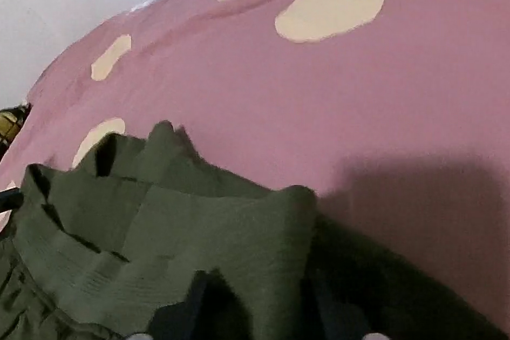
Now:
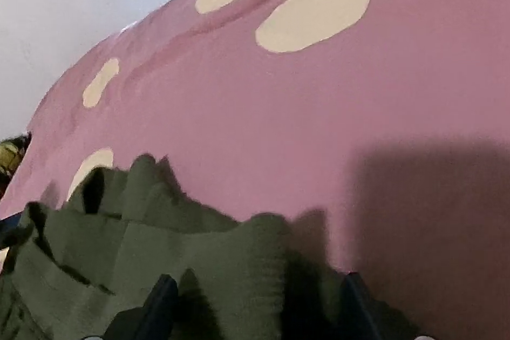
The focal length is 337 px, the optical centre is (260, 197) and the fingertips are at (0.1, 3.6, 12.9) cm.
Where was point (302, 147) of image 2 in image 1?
[320, 124]
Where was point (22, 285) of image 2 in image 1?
[24, 249]
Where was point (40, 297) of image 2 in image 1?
[44, 260]
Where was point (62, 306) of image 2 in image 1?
[69, 270]
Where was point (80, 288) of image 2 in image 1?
[90, 254]
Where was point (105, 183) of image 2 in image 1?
[118, 148]
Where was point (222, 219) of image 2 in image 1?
[240, 183]
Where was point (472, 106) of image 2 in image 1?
[475, 101]
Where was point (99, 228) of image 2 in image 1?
[111, 191]
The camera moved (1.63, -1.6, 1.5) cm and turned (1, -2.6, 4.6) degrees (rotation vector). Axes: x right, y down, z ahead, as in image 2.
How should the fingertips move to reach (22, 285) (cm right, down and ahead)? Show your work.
In image 1: (24, 249)
Lens distortion: too large to triangulate
Estimated depth ≈ 23.9 cm
Right of the camera ≈ -21.4 cm
Down from the camera ≈ 8.0 cm
Offset = (right, down, depth) - fingertips = (-21.4, 8.0, 23.9) - (0.1, 3.6, 12.9) = (-21.5, 4.4, 11.0) cm
Between the fingers? no
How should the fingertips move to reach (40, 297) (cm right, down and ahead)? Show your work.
In image 1: (44, 260)
Lens distortion: too large to triangulate
Estimated depth ≈ 21.9 cm
Right of the camera ≈ -17.6 cm
Down from the camera ≈ 8.0 cm
Offset = (right, down, depth) - fingertips = (-17.6, 8.0, 21.9) - (0.1, 3.6, 12.9) = (-17.7, 4.4, 9.0) cm
Between the fingers? no
